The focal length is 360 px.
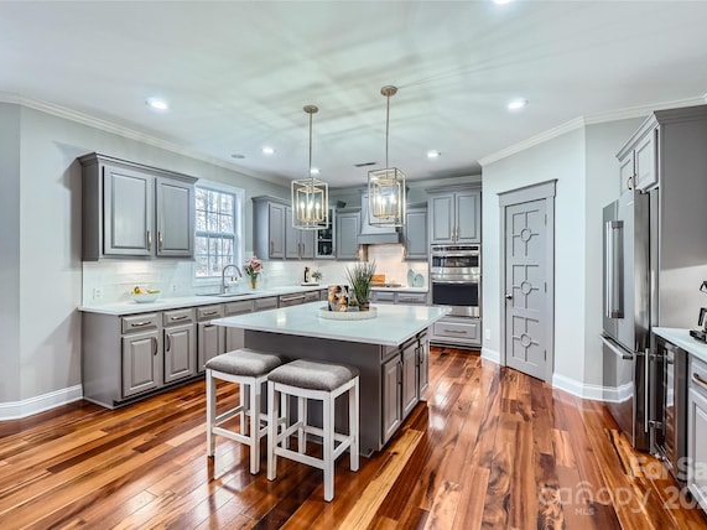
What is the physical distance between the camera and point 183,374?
12.5 ft

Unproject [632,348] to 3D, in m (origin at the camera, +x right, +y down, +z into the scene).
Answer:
(1.92, 0.57, 2.42)

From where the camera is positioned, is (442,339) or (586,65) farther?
(442,339)

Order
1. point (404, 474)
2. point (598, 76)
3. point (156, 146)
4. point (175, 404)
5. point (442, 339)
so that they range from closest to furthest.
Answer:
point (404, 474)
point (598, 76)
point (175, 404)
point (156, 146)
point (442, 339)

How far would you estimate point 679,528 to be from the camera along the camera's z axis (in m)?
1.76

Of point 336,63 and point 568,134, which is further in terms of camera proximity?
point 568,134

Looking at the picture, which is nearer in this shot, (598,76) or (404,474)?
(404,474)

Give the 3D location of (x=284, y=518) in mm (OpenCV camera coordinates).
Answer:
(-357, 1310, 1861)

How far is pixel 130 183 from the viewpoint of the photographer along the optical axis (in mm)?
3651

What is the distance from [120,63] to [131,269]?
2.18 m

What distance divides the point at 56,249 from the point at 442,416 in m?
3.80

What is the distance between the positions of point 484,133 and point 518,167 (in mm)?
739

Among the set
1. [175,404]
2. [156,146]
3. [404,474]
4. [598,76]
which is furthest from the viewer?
[156,146]

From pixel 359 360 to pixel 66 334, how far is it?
2909 millimetres

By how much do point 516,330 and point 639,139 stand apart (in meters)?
2.45

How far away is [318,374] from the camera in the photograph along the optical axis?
213 centimetres

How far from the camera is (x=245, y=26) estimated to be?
7.06 ft

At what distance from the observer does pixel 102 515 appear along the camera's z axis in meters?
1.91

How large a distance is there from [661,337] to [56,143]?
16.5 feet

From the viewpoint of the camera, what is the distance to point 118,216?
357cm

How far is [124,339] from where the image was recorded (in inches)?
129

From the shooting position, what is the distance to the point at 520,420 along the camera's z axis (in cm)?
297

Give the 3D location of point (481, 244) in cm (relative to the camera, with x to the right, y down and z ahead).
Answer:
(182, -29, 506)
